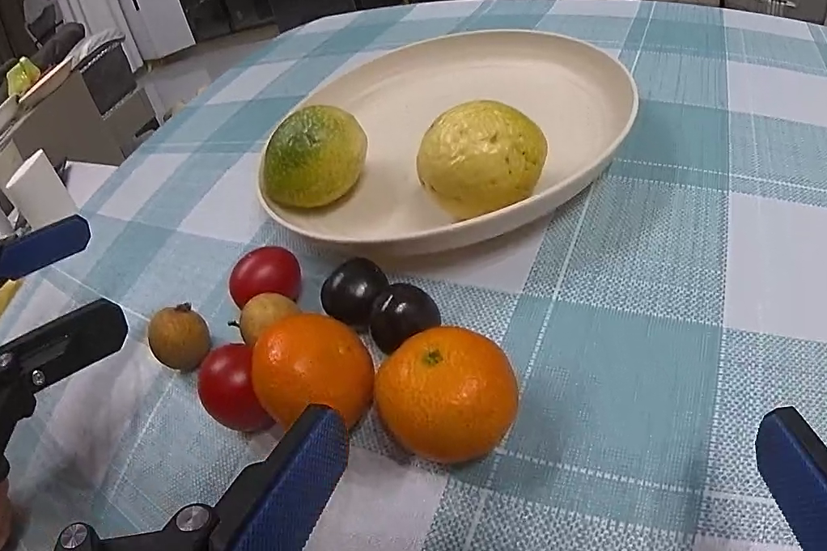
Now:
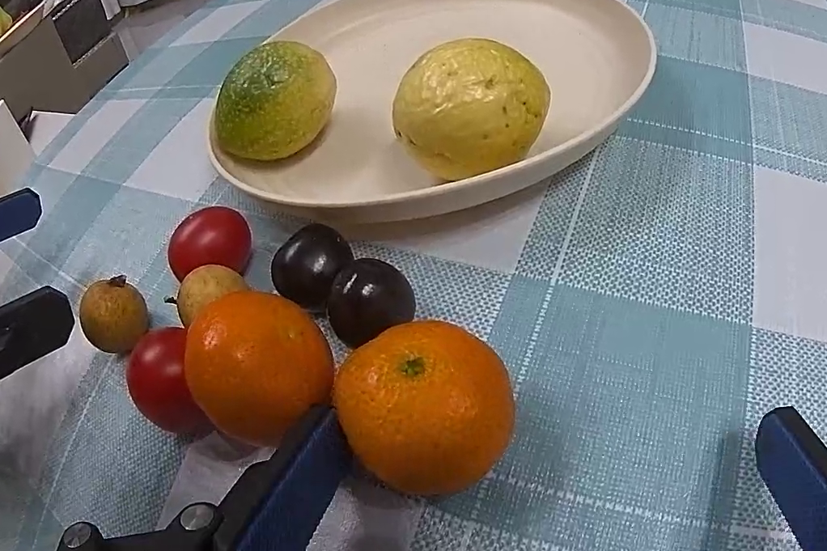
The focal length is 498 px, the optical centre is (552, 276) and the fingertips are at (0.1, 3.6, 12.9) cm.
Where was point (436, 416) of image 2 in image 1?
[455, 399]
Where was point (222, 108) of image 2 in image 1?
[270, 163]
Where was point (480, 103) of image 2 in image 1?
[486, 156]
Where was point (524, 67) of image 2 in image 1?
[523, 123]
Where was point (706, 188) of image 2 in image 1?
[686, 215]
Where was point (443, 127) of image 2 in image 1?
[458, 176]
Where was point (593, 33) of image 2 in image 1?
[585, 85]
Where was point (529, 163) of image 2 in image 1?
[531, 200]
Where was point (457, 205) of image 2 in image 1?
[473, 239]
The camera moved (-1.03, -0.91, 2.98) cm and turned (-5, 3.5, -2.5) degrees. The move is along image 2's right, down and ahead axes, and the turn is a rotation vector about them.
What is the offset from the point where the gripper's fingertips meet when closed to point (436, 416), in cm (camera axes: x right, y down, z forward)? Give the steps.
Match in image 1: (455, 399)
Lens distortion: small
Corrected for the turn = (455, 399) rotated by (5, -3.5, 2.5) degrees = (421, 350)
Parallax in y = 350 - 416 = -66 px
Pixels from centre = 350 - 276 = 74 px
Depth = (focal length × move down - pixels from centre × move ahead) / parallax = (498 × (-0.91) - 74 × 2.98) / (-66) = (-453.18 - 220.52) / (-66) = -673.7 / (-66) = 10.2 cm
Right of the camera ≈ -2.5 cm
Down from the camera ≈ 3.0 cm
Offset = (right, down, depth) - fingertips = (-2.5, 3.0, 10.2) - (0.1, 3.6, 12.9) = (-2.6, -0.6, -2.7) cm
Would the fingertips close on that exact spot? maybe
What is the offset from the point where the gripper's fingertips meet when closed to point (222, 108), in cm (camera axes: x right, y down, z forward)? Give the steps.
Match in image 1: (270, 163)
Lens distortion: too large to triangulate
Depth by eye ≈ 16.0 cm
Right of the camera ≈ -13.3 cm
Down from the camera ≈ -6.8 cm
Offset = (right, down, depth) - fingertips = (-13.3, -6.8, 16.0) - (0.1, 3.6, 12.9) = (-13.4, -10.4, 3.1) cm
Would the fingertips close on that exact spot? no
